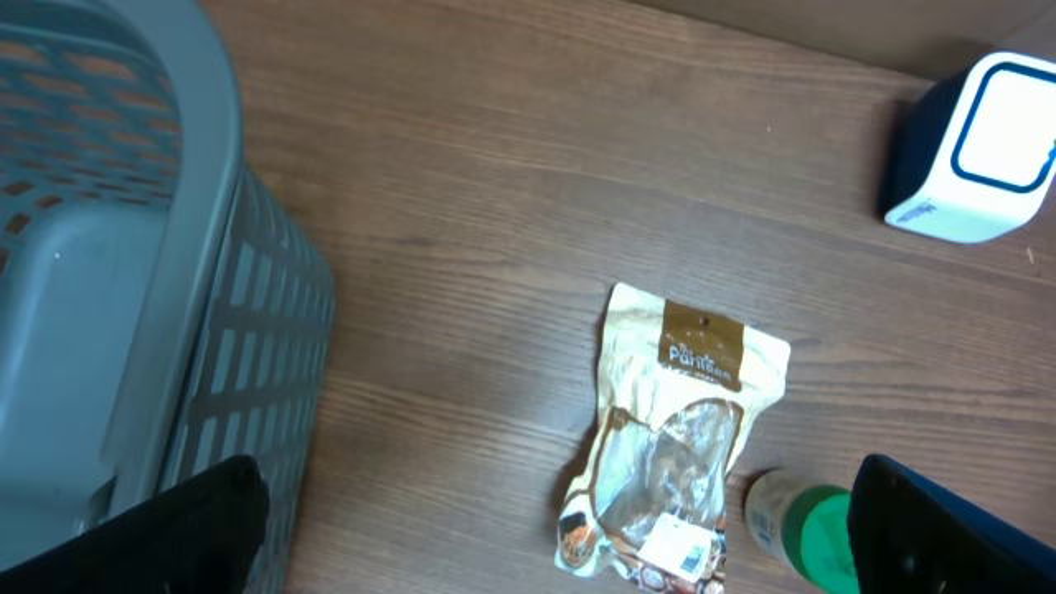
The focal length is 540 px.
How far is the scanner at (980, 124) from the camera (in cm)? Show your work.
Actual size ≈ 14.4 cm
Opposite edges: (953, 241), (997, 51)
Size in the image = √((997 - 953)² + (241 - 51)²) = 195 px
Distance from the camera = focal length × actual size / size in the image = 540 × 14.4 / 195 = 39.9 cm
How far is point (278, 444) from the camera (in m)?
0.302
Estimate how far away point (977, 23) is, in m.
0.415
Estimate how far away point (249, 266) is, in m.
0.234
